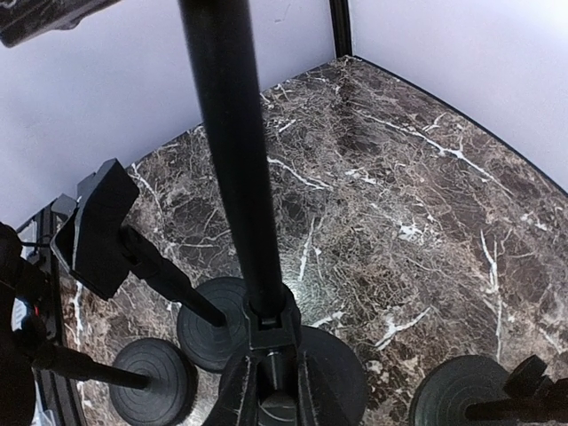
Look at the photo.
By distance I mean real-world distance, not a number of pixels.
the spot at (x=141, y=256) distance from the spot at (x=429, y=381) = 26.3 centimetres
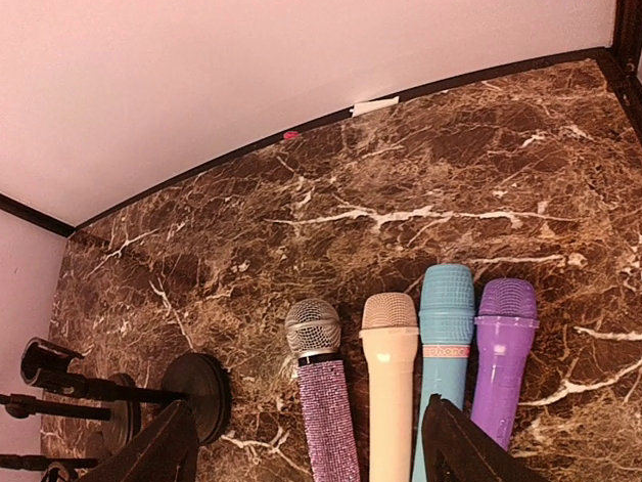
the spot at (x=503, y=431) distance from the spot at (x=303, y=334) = 17.6 centimetres
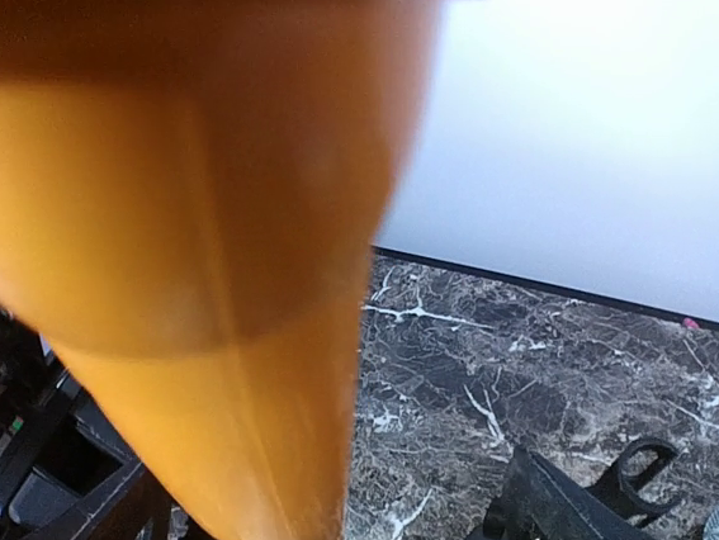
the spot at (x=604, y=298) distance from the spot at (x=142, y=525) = 55.9 centimetres
